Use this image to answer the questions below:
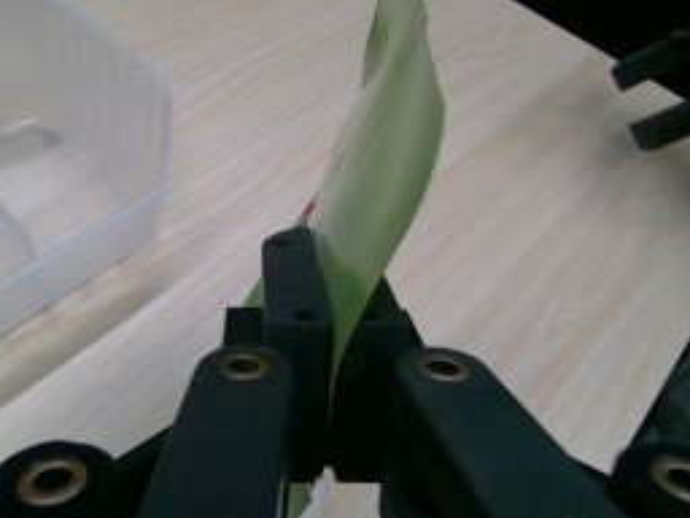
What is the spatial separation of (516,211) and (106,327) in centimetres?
28.6

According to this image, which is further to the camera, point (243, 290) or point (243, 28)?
point (243, 28)

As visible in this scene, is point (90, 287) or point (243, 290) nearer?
point (90, 287)

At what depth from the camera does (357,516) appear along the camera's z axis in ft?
0.884

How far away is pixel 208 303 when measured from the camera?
316mm

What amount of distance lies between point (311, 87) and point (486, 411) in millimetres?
415

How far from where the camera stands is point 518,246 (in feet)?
1.334

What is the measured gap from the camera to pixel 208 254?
13.22 inches

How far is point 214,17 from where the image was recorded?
48.1 cm

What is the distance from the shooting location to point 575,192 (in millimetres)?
457

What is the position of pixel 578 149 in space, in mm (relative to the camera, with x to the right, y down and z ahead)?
(182, -86, 492)

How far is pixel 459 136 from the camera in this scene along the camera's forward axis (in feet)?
1.524

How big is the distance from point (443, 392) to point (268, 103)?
1.268 feet

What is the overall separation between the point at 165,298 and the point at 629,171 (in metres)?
0.378

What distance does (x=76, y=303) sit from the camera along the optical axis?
0.963ft

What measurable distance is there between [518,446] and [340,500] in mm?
229

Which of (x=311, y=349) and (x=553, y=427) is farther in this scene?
(x=553, y=427)

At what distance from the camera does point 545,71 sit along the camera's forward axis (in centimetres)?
55.6

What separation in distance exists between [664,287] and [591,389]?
0.114 metres

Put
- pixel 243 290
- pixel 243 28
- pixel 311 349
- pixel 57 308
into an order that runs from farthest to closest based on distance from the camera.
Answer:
pixel 243 28 → pixel 243 290 → pixel 57 308 → pixel 311 349

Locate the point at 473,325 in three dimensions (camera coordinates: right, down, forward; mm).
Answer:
(74, 39, 356)

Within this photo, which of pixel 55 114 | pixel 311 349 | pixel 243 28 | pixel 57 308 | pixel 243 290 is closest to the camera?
pixel 311 349

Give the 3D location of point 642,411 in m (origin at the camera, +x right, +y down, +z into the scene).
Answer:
(0.167, 0.087, 0.352)
